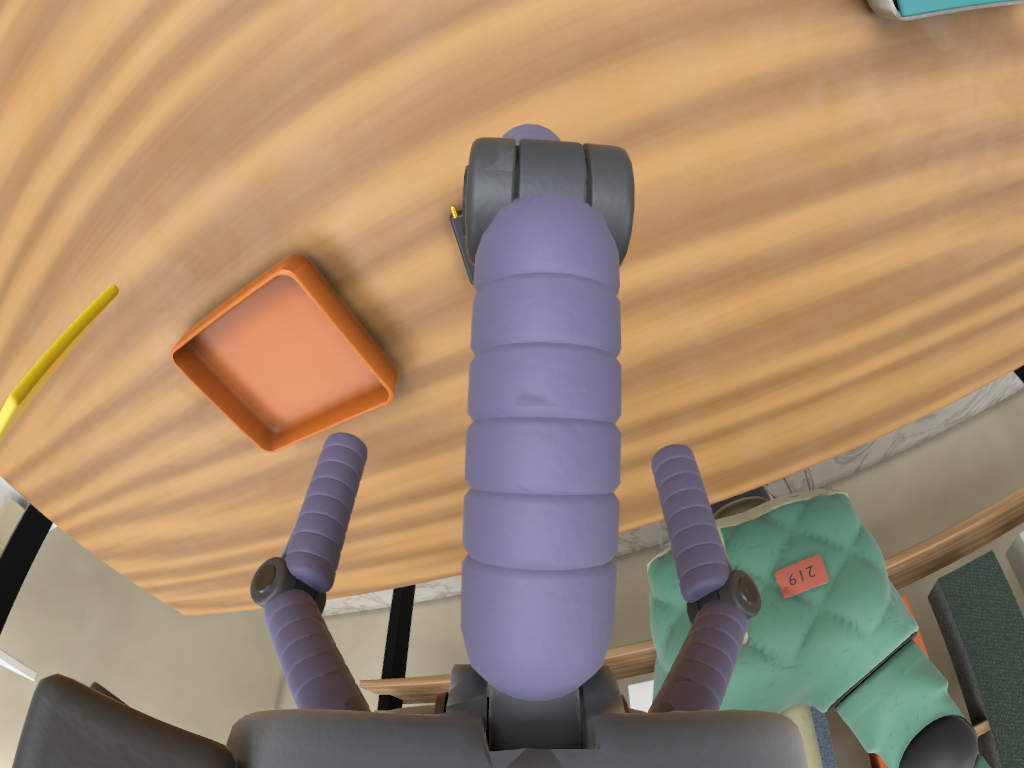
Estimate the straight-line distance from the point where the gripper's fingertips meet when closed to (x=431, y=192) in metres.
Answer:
0.161

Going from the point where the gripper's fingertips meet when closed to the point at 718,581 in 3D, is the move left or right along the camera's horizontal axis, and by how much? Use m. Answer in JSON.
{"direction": "right", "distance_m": 0.050}

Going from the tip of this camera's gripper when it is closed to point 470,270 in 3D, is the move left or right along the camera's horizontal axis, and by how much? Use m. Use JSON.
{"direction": "left", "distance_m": 0.024}

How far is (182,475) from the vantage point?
413 millimetres

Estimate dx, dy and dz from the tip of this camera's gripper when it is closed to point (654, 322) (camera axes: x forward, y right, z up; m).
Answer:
(0.172, 0.088, 0.036)

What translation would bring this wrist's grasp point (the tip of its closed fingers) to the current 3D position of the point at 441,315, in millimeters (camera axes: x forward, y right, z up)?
(170, -44, 40)

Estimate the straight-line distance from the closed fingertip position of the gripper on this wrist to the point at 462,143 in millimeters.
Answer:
159

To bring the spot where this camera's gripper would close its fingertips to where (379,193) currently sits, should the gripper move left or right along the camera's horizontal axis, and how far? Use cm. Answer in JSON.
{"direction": "left", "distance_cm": 7.2}

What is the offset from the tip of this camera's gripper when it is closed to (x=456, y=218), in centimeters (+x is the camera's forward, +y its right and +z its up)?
(12.0, -3.0, 8.4)

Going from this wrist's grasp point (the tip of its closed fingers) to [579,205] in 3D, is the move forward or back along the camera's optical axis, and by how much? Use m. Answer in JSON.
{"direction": "back", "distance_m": 0.088}

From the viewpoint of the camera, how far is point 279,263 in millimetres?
263

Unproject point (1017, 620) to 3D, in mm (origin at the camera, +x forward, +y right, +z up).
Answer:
(636, 1163, -544)

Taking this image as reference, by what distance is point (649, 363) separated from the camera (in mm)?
324

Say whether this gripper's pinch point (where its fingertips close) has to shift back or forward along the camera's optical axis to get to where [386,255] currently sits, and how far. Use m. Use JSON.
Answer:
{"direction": "forward", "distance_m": 0.143}

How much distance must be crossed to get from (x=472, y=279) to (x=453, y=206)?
0.147ft

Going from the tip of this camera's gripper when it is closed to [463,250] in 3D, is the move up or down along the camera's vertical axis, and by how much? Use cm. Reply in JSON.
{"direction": "up", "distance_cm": 7.0}

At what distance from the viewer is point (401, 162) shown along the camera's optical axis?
238 mm

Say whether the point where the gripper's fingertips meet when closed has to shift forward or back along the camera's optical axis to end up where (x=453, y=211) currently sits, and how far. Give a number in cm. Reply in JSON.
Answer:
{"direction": "forward", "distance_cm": 11.7}
